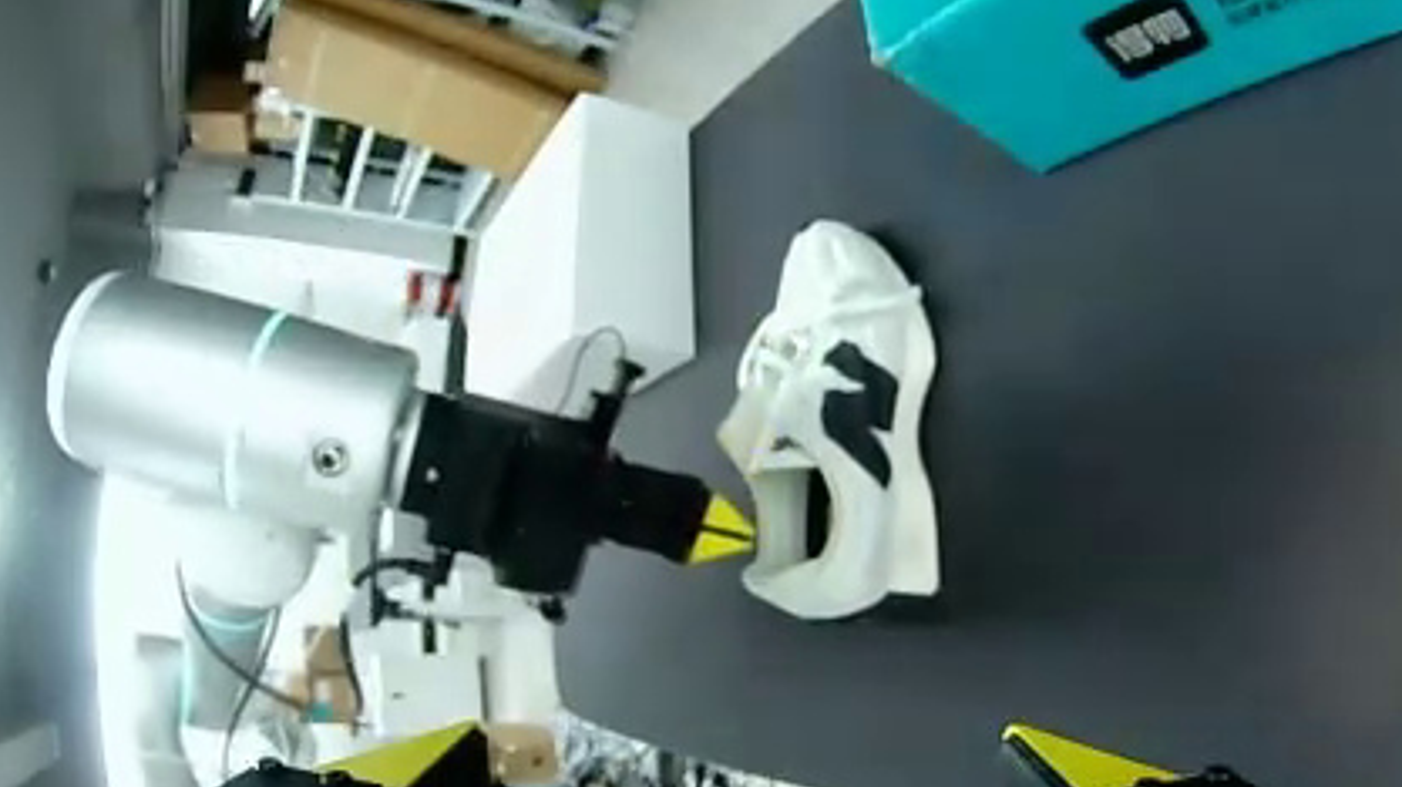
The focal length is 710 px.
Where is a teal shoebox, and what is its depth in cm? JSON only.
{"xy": [1037, 31], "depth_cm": 27.7}
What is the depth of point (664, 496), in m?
0.38
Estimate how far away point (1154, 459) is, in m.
0.34
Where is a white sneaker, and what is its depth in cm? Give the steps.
Pixel: (835, 368)
Endpoints: (724, 422), (919, 418)
Apparent size = √((919 - 724)² + (422 - 418)²) = 195 px
Actual size ≈ 13.2 cm
Depth = focal length · actual size / apparent size = 710 · 13.2 / 195 = 48.1 cm
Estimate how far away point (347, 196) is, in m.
4.12
